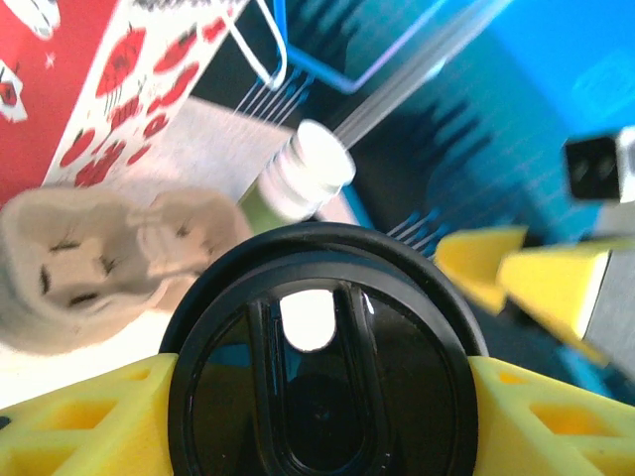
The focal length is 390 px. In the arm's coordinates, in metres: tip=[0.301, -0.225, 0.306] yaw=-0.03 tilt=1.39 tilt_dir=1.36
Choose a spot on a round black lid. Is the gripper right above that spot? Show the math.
Round black lid: at (317, 377)
Going straight down, the gripper lands at: (322, 379)
Gap right in the picture ≈ -0.005 m
Gap up in the picture ≈ -0.002 m
Picture right, in the arm's axes = (cos(yaw), sin(yaw)) = (cos(-0.03), sin(-0.03)) = (1.000, -0.030)
Picture up, in the arm's axes = (-sin(yaw), cos(yaw)) = (0.030, 1.000)
Move = gap right × picture right + gap up × picture up = -0.005 × (1.000, -0.030) + (-0.002) × (0.030, 1.000) = (-0.005, -0.002) m
Goal = tip + move = (0.301, -0.225) + (-0.005, -0.002) = (0.296, -0.227) m
Distance to move = √((-0.005)² + (-0.002)²) = 0.005 m
Lined up (within 0.02 m)? 0.005 < 0.02, so yes
